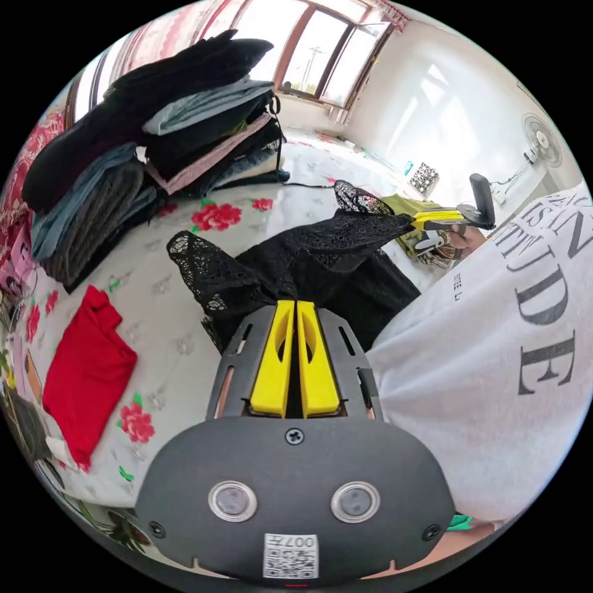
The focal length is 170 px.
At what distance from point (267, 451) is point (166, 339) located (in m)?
0.351

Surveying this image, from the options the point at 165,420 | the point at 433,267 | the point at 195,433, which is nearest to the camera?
the point at 195,433

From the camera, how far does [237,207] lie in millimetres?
501

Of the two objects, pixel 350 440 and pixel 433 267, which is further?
pixel 433 267

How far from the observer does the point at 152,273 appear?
32.6cm

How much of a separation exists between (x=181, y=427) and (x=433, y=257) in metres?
1.057

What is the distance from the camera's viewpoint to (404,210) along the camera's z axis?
0.608 metres

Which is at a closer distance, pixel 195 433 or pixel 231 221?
pixel 195 433

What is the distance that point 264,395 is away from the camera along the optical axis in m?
0.063

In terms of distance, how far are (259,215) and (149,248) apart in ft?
1.127

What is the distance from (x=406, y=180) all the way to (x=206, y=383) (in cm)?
233.4

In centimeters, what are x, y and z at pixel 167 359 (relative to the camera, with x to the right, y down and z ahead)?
(-25.5, 11.2, 26.5)

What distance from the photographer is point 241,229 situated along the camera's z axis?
1.503ft

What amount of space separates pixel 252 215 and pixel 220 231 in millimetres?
118

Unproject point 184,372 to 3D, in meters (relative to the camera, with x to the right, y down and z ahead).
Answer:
(-0.215, 0.134, 0.265)

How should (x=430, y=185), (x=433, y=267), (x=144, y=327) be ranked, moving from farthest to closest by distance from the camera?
(x=430, y=185)
(x=433, y=267)
(x=144, y=327)

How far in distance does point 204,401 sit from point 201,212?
1.690 feet

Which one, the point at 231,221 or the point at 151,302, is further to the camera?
the point at 231,221

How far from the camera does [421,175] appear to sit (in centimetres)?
130.9

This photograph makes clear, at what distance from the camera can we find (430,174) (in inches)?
49.12

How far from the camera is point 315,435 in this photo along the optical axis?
0.151ft

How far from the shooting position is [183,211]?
43.9cm

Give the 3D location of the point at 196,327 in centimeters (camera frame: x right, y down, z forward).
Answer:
(-20.8, 5.4, 31.0)
